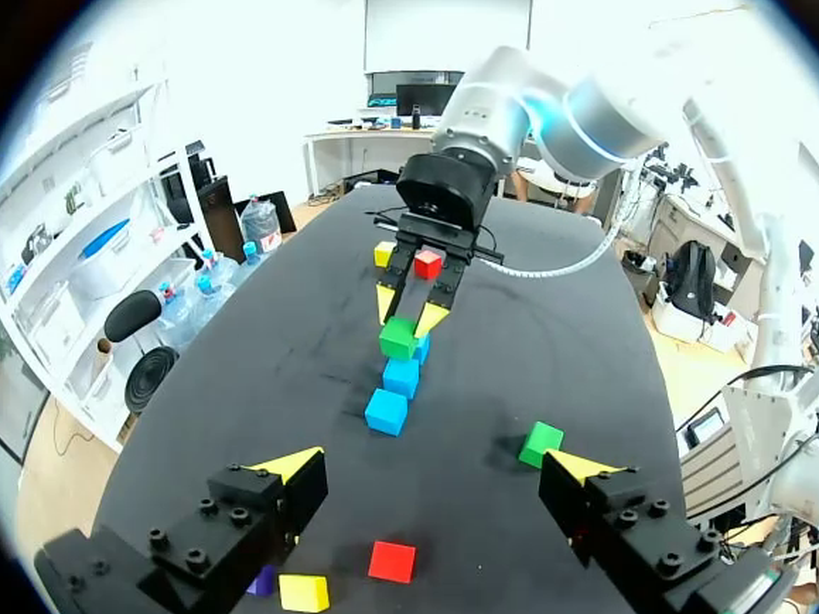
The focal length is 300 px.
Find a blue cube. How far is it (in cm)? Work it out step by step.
Position in the image: (385, 412)
Opposite edges: (380, 430), (392, 392)
Apparent size = √((392 − 380)² + (430 − 392)²) = 40 px
Actual size ≈ 3.7 cm
Distance = focal length × actual size ÷ apparent size = 300 × 3.7 ÷ 40 = 27.8 cm
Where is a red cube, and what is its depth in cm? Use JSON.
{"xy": [392, 560], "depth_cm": 17.3}
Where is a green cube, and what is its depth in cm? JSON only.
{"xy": [546, 437], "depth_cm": 24.5}
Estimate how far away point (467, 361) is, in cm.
34.2
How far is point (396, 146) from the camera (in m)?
2.71
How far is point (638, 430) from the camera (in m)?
0.28
